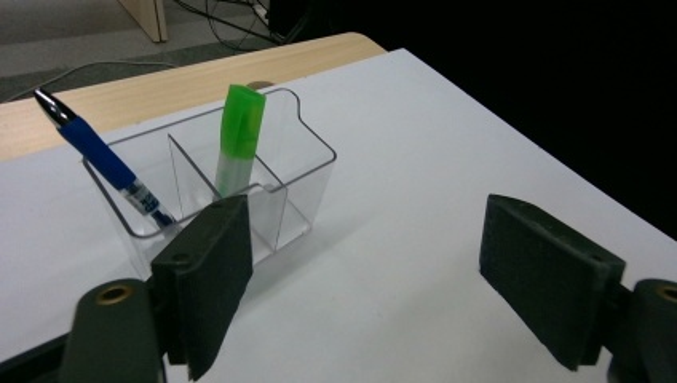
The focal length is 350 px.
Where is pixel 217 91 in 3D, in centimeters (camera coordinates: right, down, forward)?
(-14.2, -11.8, 40.8)

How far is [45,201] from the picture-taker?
0.252 metres

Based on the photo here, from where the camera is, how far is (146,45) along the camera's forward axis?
152.9cm

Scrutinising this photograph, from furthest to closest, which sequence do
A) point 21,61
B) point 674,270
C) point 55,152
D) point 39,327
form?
point 21,61 → point 674,270 → point 55,152 → point 39,327

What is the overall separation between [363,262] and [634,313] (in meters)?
0.223

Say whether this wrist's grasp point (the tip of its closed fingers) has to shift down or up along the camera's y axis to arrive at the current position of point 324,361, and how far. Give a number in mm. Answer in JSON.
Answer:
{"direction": "down", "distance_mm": 104}

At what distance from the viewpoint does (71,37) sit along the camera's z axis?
1.442 metres

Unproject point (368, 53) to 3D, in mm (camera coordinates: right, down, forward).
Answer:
(47, -221, 551)

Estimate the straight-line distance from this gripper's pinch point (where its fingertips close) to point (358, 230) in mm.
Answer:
190

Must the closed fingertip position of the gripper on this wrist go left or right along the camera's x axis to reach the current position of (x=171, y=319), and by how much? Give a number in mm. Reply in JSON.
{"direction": "left", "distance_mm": 42}

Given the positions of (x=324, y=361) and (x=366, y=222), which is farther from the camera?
(x=366, y=222)

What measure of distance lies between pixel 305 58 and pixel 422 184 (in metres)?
0.270

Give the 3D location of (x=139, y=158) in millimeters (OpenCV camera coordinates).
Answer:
(-108, -18, 188)

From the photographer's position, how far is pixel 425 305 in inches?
10.63

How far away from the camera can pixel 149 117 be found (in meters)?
0.357

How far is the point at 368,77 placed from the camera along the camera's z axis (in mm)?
464

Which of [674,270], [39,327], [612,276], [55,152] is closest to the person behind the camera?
[612,276]

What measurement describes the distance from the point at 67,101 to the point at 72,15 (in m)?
1.656

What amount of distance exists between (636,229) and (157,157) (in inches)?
19.07

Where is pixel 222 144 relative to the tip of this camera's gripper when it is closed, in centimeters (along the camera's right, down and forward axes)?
(-8.0, -3.6, 9.6)

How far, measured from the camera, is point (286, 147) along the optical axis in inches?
9.73

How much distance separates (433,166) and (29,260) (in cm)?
34.9

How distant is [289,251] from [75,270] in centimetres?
14.3

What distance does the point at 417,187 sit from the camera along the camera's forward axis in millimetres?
351

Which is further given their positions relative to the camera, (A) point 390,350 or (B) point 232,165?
(A) point 390,350

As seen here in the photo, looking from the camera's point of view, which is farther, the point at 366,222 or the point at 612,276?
the point at 366,222

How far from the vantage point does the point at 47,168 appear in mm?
269
